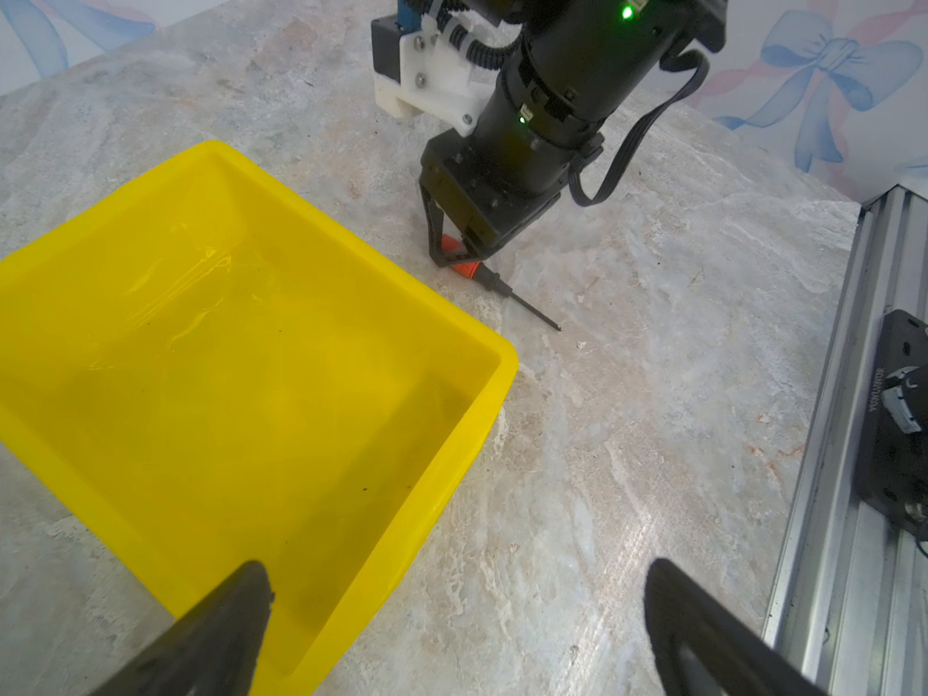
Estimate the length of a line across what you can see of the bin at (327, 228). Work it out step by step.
Real span: about 24.8 cm
Edges: (71, 220), (417, 553)
Apparent span = sqrt((417 - 71)^2 + (553 - 220)^2) = 480 px
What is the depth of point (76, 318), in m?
0.229
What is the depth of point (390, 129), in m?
0.387
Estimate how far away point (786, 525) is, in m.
0.272
